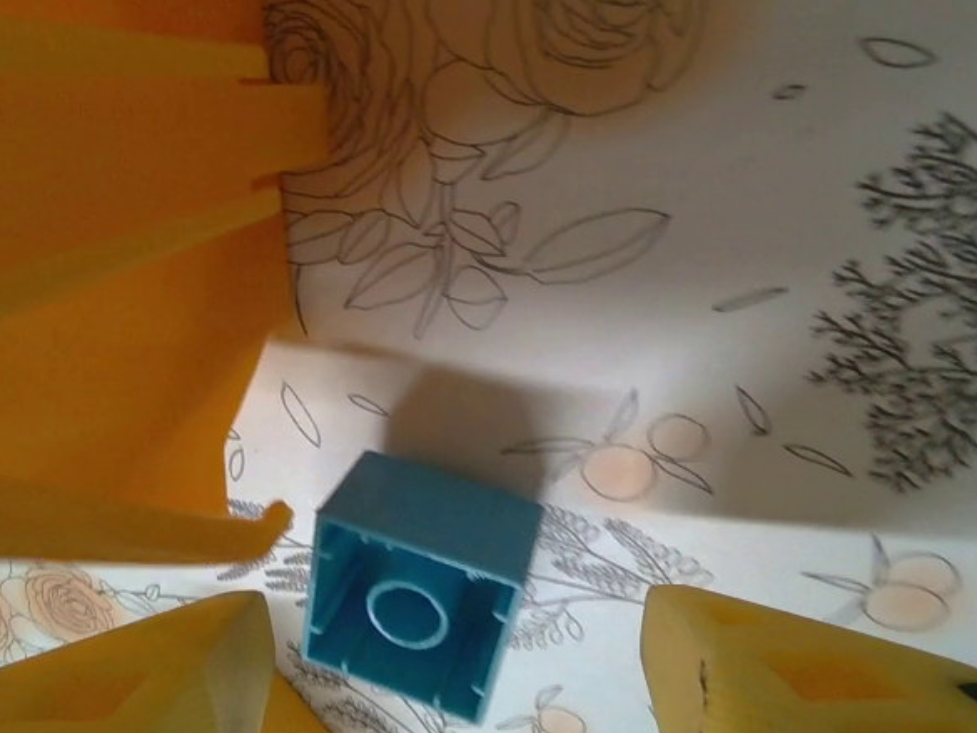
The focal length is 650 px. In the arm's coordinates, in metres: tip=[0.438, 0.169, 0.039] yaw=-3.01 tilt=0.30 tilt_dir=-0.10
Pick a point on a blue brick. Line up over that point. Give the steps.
Blue brick: pixel (423, 550)
Spot straight below the gripper: (466, 596)
Error right in the image ≈ -0.005 m
Error up in the image ≈ 0.011 m
Image right, in the arm's axes = (cos(yaw), sin(yaw)) = (cos(-3.01), sin(-3.01)) = (-0.991, -0.131)
Image up, in the arm's axes = (-sin(yaw), cos(yaw)) = (0.131, -0.991)
Move = error right × image right + error up × image up = -0.005 × (-0.991, -0.131) + 0.011 × (0.131, -0.991) = (0.006, -0.010) m
Goal = tip + move = (0.438, 0.169) + (0.006, -0.010) = (0.444, 0.159) m
Length of the move = √(0.006² + (-0.010)²) = 0.012 m
Lined up already (within 0.02 m)? 0.012 < 0.02, so yes
